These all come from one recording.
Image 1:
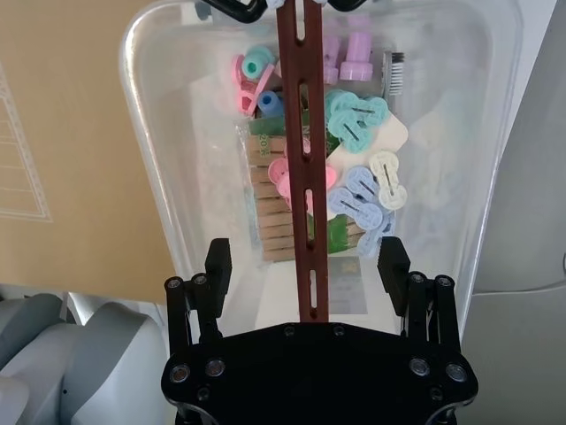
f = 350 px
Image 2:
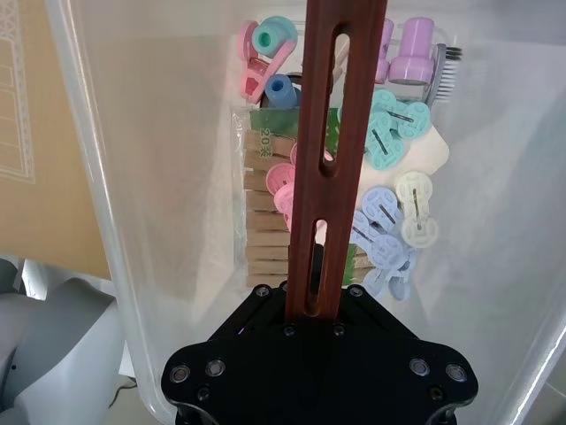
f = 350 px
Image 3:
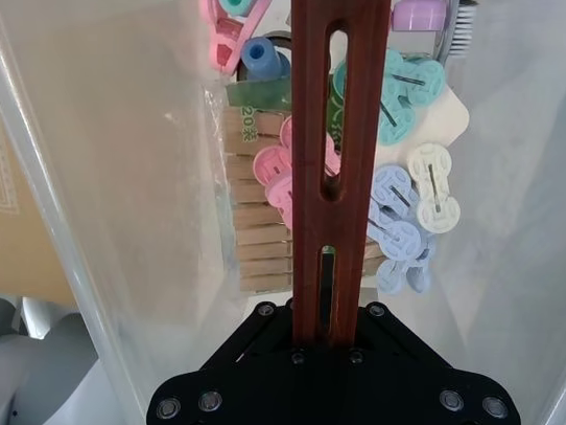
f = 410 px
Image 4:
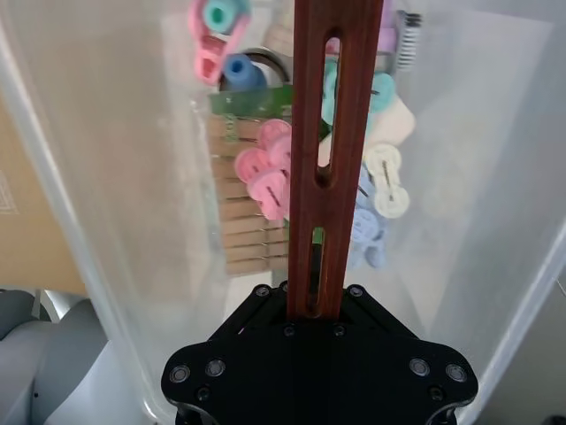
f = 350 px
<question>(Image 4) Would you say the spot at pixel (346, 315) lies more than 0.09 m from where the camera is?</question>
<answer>Yes</answer>
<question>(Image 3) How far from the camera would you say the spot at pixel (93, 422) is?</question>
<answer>Roughly 0.568 m.</answer>
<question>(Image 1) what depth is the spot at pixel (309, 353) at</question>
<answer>The depth is 0.114 m.</answer>
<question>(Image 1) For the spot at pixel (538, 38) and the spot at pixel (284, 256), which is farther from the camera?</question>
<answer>The spot at pixel (284, 256) is deeper.</answer>
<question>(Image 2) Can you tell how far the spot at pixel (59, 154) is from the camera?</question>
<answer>Roughly 0.424 m.</answer>
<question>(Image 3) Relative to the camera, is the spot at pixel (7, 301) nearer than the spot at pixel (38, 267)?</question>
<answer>No</answer>
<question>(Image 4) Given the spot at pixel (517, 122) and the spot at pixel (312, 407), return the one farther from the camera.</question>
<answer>The spot at pixel (517, 122).</answer>
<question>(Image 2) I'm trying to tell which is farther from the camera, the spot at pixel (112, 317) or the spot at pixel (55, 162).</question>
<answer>The spot at pixel (112, 317) is further.</answer>
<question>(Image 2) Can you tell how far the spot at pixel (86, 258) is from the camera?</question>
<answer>Approximately 0.493 m.</answer>
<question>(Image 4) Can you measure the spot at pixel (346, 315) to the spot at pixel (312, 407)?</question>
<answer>approx 0.047 m</answer>
